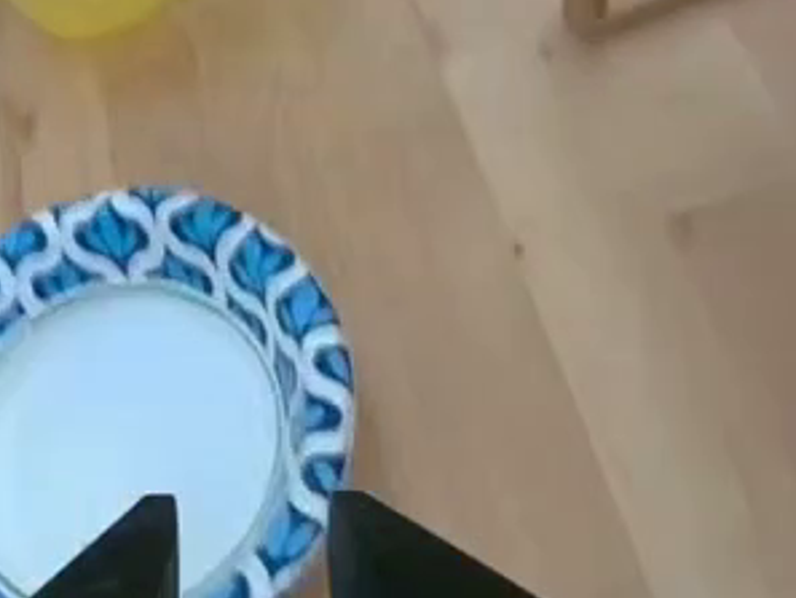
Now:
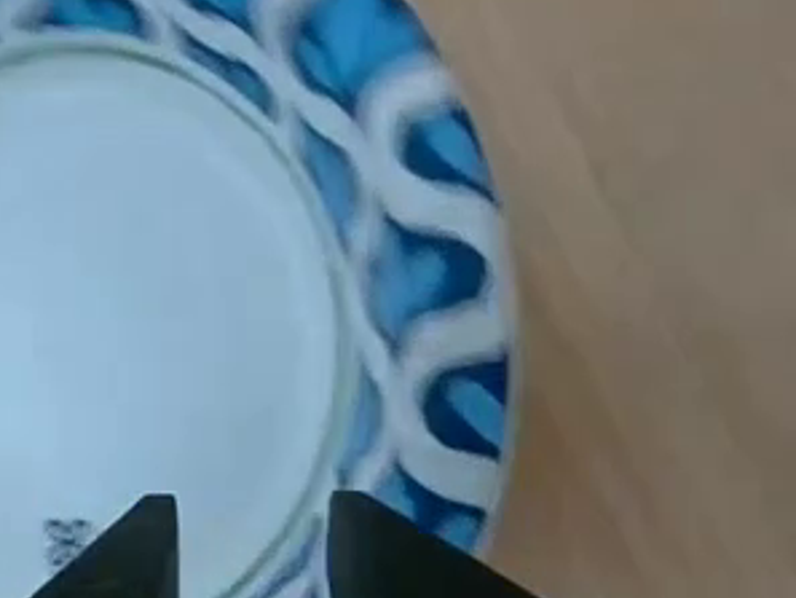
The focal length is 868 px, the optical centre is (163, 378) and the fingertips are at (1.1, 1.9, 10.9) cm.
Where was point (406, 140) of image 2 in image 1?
[319, 358]
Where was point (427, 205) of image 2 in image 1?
[322, 386]
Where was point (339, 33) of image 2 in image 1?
[298, 307]
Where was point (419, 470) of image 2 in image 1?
[295, 502]
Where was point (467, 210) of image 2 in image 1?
[338, 392]
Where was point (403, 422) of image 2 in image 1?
[293, 481]
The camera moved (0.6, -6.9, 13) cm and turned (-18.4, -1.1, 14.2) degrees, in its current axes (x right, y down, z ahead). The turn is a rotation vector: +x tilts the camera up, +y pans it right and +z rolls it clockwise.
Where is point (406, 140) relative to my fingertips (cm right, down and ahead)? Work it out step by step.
In image 1: (319, 358)
Lens distortion: small
Corrected for the turn = (319, 358) rotated by (18.4, 1.1, -14.2) degrees = (301, 25)
Parallax in y = 25 − 140 = -115 px
Pixels from centre = 25 − 378 = -353 px
Depth = (focal length × move down − pixels from centre × move ahead) / parallax = (868 × (-6.9) − (-353) × 13) / (-115) = (-5989.2 − (-4589)) / (-115) = -1400.2 / (-115) = 12.2 cm
Right of the camera = (x − centre x) × depth / focal length = (406 − 163) × 12.2 / 868 = 3.4 cm
Down from the camera = (y − centre y) × depth / focal length = (140 − 378) × 12.2 / 868 = -3.3 cm
From the fingertips = (right, down, depth) − fingertips = (3.4, -3.3, 12.2) − (1.1, 1.9, 10.9) = (2.3, -5.2, 1.3) cm
Between the fingers? no
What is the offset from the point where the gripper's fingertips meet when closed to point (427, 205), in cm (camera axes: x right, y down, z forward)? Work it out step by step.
In image 1: (322, 386)
Lens distortion: small
Corrected for the turn = (322, 386) rotated by (18.4, 1.1, -14.2) degrees = (310, 55)
Parallax in y = 55 − 205 = -150 px
Pixels from centre = 55 − 378 = -323 px
Depth = (focal length × move down − pixels from centre × move ahead) / parallax = (868 × (-6.9) − (-323) × 13) / (-150) = (-5989.2 − (-4199)) / (-150) = -1790.2 / (-150) = 11.9 cm
Right of the camera = (x − centre x) × depth / focal length = (427 − 163) × 11.9 / 868 = 3.6 cm
Down from the camera = (y − centre y) × depth / focal length = (205 − 378) × 11.9 / 868 = -2.4 cm
From the fingertips = (right, down, depth) − fingertips = (3.6, -2.4, 11.9) − (1.1, 1.9, 10.9) = (2.5, -4.3, 1.0) cm
Between the fingers? no
